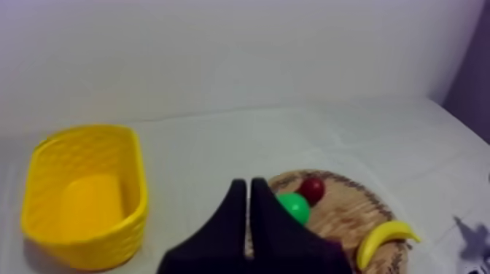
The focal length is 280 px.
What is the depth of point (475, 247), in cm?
44.3
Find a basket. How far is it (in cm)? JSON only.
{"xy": [85, 205], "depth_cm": 44.6}
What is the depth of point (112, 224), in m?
0.432
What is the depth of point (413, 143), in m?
0.792
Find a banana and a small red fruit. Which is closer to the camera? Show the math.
Banana: at (394, 229), depth ~ 46.2 cm
Small red fruit: at (312, 187), depth ~ 52.3 cm
Compare the depths: 46.2 < 52.3
Answer: banana
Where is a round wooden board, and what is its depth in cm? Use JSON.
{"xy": [349, 212], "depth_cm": 54.0}
